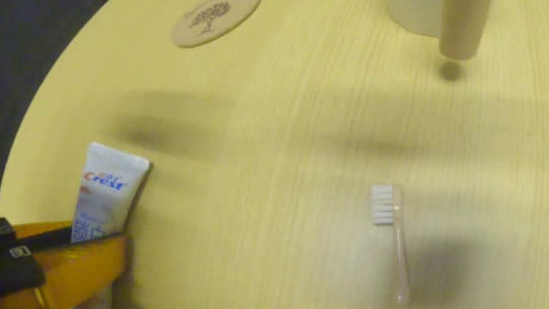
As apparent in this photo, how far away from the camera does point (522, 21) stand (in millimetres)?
162

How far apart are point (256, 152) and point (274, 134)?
0.053 feet

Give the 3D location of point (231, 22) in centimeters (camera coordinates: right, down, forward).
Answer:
(-4.9, -12.9, 25.5)

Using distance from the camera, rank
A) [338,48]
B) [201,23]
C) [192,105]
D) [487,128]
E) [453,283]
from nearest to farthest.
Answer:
[453,283] → [487,128] → [338,48] → [192,105] → [201,23]

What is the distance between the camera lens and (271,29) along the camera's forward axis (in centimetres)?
23.5

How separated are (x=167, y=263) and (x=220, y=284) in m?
0.04

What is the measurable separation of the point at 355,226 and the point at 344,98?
3.38 inches

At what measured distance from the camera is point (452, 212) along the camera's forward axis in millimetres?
132

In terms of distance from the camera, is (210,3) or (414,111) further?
(210,3)

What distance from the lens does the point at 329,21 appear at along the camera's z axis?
21.8cm

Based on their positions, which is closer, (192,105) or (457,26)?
(457,26)

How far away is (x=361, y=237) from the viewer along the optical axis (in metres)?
0.15

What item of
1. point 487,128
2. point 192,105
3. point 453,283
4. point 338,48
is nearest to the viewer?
point 453,283

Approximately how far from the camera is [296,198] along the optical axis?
0.17m

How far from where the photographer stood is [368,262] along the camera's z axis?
0.14 meters

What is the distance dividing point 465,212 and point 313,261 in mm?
83

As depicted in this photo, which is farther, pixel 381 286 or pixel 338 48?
pixel 338 48

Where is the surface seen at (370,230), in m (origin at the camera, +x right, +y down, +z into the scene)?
(0.047, 0.043, 0.145)

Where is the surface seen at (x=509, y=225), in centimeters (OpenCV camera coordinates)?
(11.3, 3.9, 11.7)

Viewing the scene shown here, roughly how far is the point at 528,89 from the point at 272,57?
6.86 inches

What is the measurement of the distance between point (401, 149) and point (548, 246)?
0.10 m

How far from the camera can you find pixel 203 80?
0.24m

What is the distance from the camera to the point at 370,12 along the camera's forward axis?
210 mm
